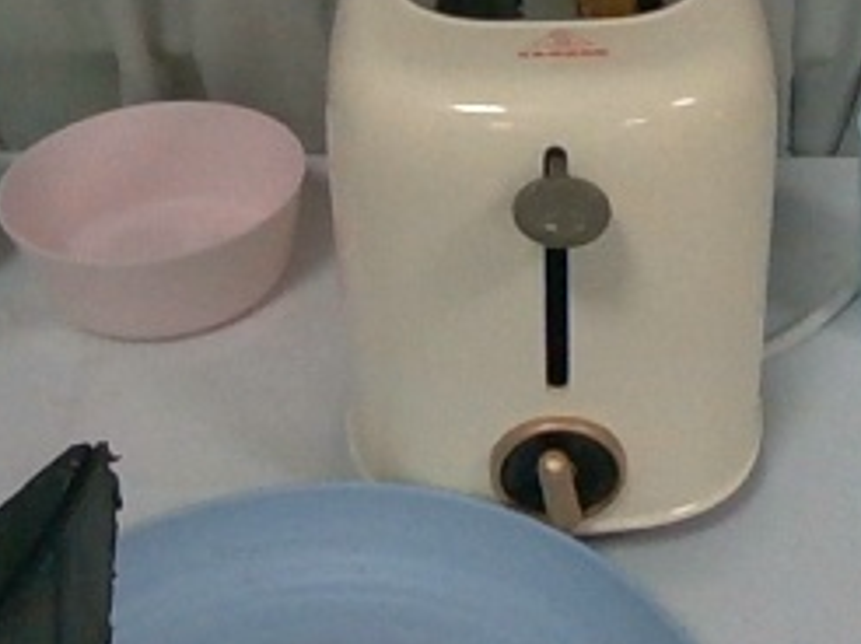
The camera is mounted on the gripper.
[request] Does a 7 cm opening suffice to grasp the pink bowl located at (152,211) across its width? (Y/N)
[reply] N.
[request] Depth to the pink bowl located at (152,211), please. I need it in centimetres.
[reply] Roughly 59.0 cm.
